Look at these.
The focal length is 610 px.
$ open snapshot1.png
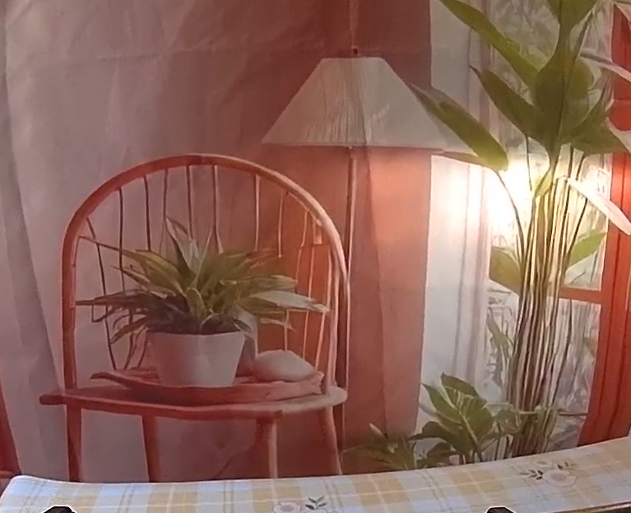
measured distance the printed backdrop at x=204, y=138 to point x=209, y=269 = 0.18 m
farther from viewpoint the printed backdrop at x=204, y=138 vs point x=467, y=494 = the printed backdrop at x=204, y=138
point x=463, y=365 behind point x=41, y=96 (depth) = 0.12 m
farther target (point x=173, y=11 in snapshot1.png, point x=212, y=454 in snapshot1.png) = point x=212, y=454 in snapshot1.png
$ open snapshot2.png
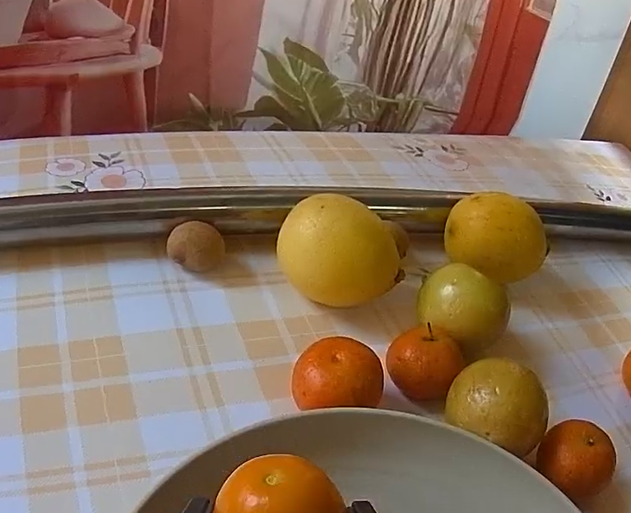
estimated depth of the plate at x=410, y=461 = 0.23 m
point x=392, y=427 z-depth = 0.23 m
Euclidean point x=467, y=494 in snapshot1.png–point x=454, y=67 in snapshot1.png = 0.55 m
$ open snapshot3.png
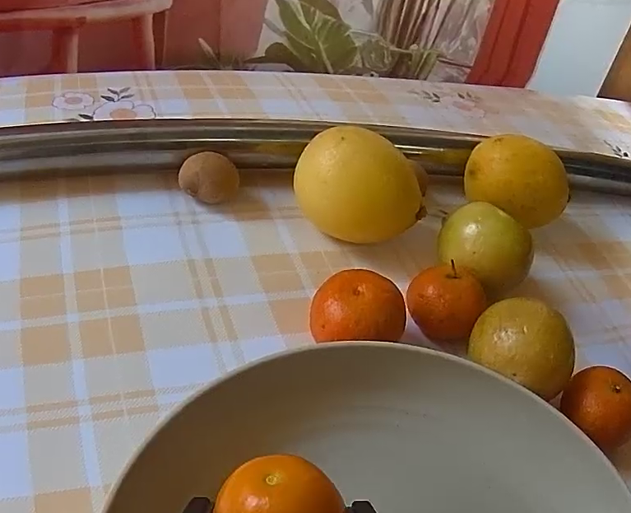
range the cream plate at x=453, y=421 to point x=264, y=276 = 0.11 m
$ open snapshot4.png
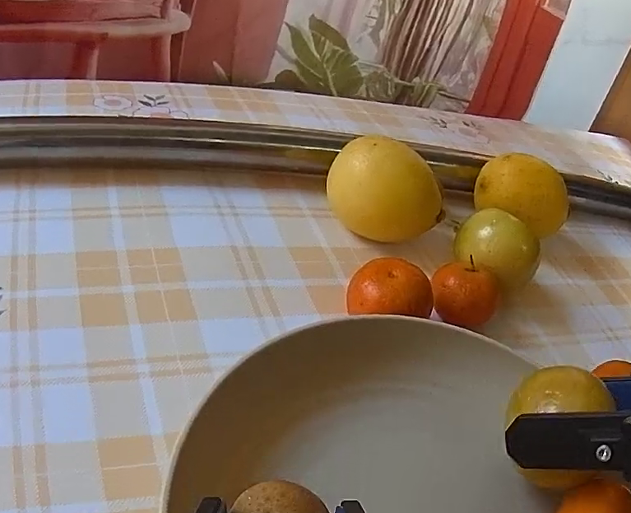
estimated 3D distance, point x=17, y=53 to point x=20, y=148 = 0.45 m
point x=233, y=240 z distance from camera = 0.31 m
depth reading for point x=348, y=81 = 0.81 m
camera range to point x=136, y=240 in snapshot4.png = 0.29 m
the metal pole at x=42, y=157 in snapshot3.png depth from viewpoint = 0.29 m
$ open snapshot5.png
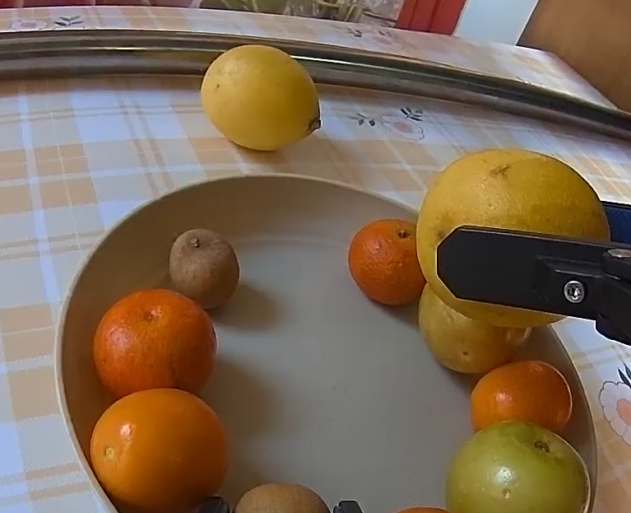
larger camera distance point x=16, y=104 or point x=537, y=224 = point x=16, y=104
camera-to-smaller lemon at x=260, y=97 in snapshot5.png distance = 0.30 m
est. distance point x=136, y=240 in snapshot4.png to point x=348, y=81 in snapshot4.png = 0.58 m
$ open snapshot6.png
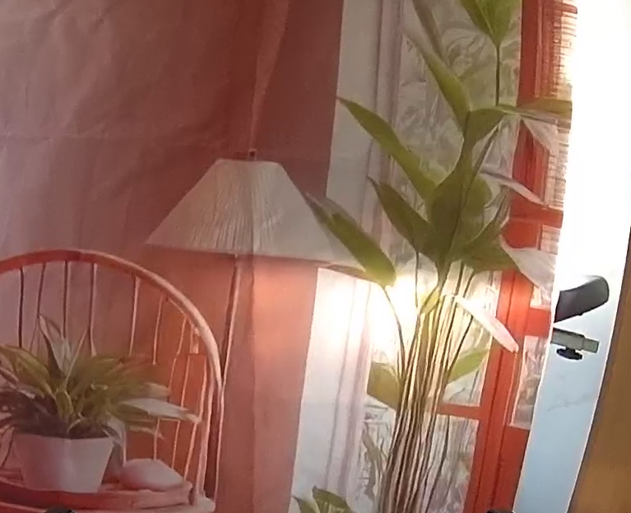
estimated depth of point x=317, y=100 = 0.80 m
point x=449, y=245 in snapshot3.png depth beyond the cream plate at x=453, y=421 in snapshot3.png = 0.06 m
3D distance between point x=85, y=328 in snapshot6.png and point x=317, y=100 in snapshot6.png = 0.42 m
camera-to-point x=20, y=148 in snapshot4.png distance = 0.30 m
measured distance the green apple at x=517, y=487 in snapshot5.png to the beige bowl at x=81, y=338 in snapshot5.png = 0.14 m
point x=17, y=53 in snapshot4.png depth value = 0.66 m
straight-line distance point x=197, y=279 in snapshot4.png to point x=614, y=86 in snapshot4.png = 0.67 m
